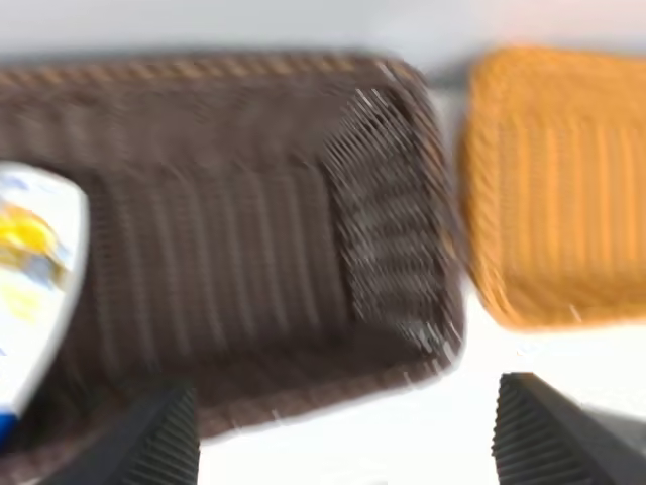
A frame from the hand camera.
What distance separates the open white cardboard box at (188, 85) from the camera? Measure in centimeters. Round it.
I'd need a view that shows the open white cardboard box, and this one doesn't.

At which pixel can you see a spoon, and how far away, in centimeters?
I don't see a spoon.

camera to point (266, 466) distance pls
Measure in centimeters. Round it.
Depth: 41 centimeters.

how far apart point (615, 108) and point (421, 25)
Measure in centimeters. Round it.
Best guess: 20 centimeters.

